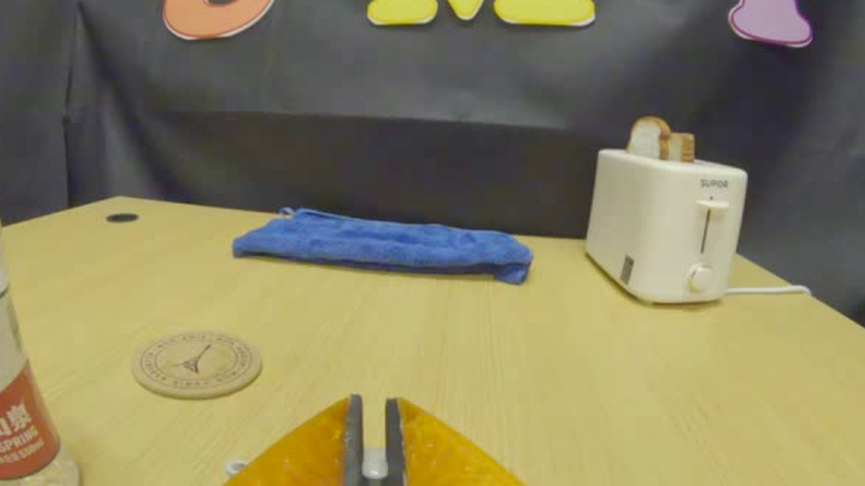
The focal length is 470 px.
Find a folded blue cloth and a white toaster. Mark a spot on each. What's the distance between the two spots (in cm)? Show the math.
Folded blue cloth: pixel (385, 243), depth ≈ 55.5 cm
White toaster: pixel (665, 224), depth ≈ 40.6 cm
Offset in the image plane ≈ 28.0 cm
Depth offset = 55.5 - 40.6 = 14.9 cm
Distance = sqrt(offset in the image plane^2 + depth offset^2) = sqrt(28.0^2 + 14.9^2) = 31.7 cm
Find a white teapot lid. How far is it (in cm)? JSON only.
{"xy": [373, 463], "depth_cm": 10.3}
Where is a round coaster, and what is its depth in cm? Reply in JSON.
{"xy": [198, 365], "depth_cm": 28.9}
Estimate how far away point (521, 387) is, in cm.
28.8
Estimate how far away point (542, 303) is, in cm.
43.9
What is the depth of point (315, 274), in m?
0.510
